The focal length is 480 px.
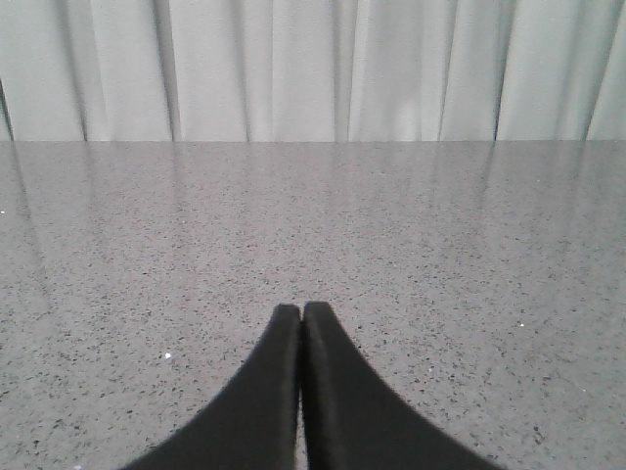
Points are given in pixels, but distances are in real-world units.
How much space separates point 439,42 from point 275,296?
54.1 centimetres

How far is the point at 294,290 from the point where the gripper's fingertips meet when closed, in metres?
0.236

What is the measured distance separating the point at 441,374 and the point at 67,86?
0.678 metres

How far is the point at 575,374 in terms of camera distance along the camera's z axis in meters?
0.275

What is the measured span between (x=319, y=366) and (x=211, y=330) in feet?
0.775

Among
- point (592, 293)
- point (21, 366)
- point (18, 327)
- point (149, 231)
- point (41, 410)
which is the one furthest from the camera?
point (149, 231)

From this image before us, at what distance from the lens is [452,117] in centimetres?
75.8

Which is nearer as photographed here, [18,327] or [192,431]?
[192,431]

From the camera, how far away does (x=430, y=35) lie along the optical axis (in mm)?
725

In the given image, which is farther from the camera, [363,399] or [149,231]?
[149,231]

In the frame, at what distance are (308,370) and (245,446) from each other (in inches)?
1.34

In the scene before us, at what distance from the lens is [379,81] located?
0.730m

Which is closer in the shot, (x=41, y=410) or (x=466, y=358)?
(x=41, y=410)

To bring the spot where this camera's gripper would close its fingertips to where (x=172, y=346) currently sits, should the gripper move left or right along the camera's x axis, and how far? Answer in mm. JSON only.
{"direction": "left", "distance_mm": 79}

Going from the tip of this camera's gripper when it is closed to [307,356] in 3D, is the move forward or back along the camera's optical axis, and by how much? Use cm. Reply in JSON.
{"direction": "back", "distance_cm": 2.4}

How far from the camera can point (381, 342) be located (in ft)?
0.985

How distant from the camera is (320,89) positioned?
0.735 meters

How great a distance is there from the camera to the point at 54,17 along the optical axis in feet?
2.263

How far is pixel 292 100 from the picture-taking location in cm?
73.6

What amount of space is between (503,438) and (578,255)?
9.13 inches

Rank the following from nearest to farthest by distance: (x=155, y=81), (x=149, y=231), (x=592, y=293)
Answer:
(x=592, y=293) → (x=149, y=231) → (x=155, y=81)

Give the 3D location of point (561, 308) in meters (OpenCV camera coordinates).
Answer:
(0.180, 0.066, 0.335)

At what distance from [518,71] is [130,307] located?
2.147ft

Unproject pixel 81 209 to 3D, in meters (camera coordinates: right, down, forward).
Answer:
(-0.226, -0.004, 0.502)

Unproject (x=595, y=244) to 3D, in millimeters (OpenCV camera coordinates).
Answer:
(259, 27, 429)

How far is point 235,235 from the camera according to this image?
0.442 meters

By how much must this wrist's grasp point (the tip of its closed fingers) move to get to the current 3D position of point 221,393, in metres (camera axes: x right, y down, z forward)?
(-0.013, -0.001, -0.042)
